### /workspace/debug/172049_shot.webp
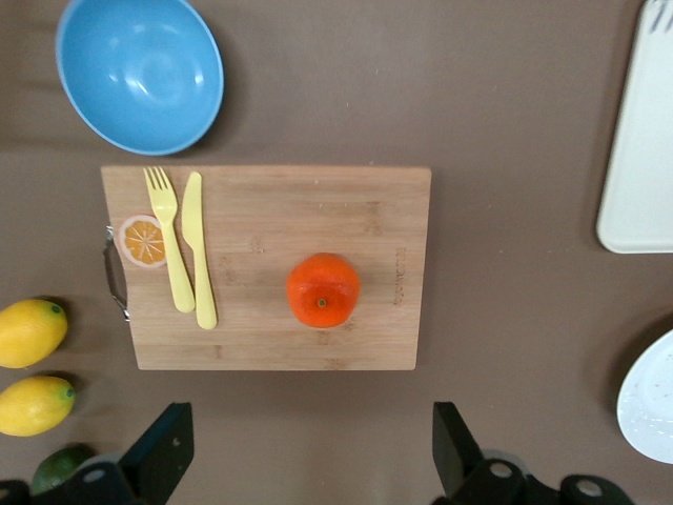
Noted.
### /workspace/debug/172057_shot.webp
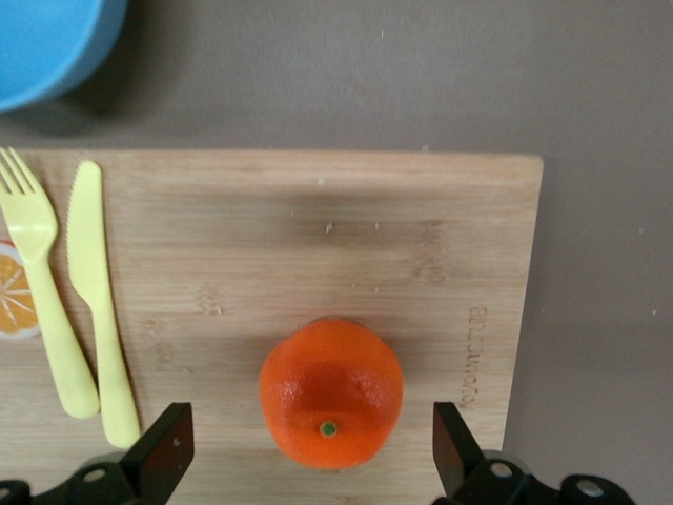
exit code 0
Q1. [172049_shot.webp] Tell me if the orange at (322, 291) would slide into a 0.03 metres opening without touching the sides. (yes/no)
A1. no

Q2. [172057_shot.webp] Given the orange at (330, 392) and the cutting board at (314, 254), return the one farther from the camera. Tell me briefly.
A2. That would be the cutting board.

